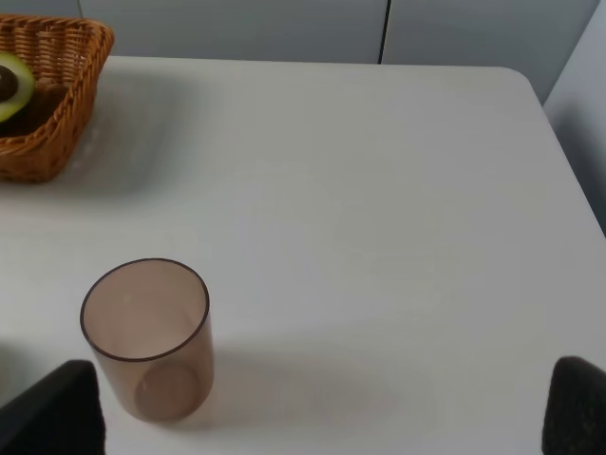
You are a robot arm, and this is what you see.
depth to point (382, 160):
55.1cm
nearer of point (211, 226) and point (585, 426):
point (585, 426)
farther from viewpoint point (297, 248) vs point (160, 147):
point (160, 147)
